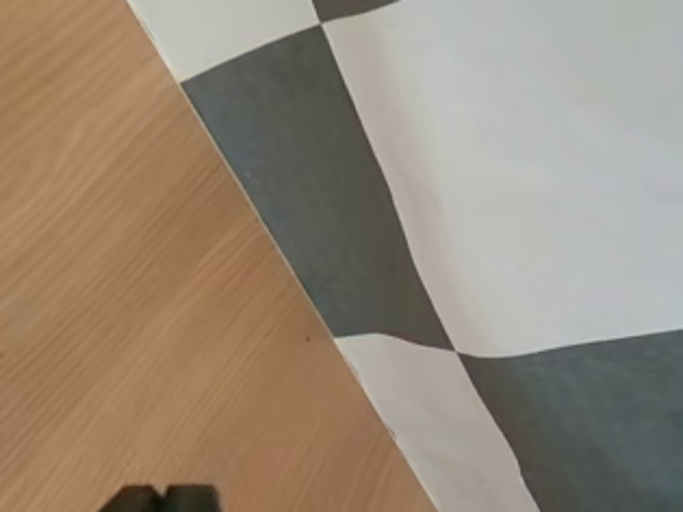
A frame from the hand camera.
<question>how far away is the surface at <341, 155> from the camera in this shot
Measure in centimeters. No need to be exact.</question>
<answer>37 centimeters.</answer>
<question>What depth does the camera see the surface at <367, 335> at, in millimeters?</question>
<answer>That's 435 millimeters.</answer>
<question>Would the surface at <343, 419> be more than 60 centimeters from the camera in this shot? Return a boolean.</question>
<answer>False</answer>
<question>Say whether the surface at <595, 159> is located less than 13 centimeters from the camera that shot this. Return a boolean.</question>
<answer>False</answer>
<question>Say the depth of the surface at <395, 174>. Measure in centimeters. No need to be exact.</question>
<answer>Looks like 35 centimeters.</answer>
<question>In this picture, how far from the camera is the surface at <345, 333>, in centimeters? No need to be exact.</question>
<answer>44 centimeters.</answer>
